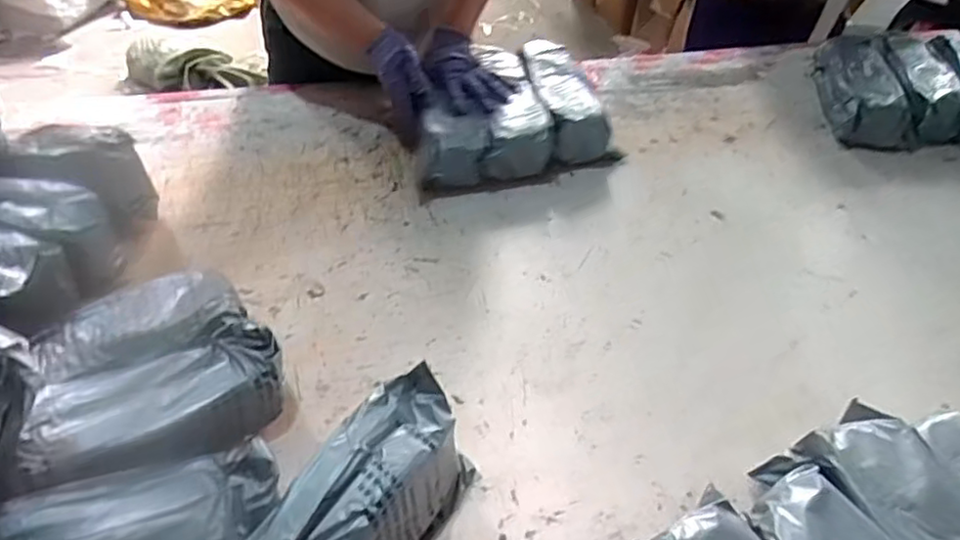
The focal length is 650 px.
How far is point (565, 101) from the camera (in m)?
1.027
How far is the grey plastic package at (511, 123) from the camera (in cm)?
104.6
